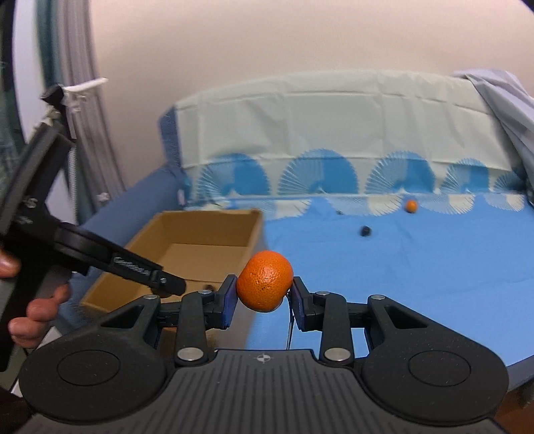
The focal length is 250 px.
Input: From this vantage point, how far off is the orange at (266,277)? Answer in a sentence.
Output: I'd estimate 122 mm.
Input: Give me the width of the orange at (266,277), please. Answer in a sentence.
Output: It's about 25 mm across.
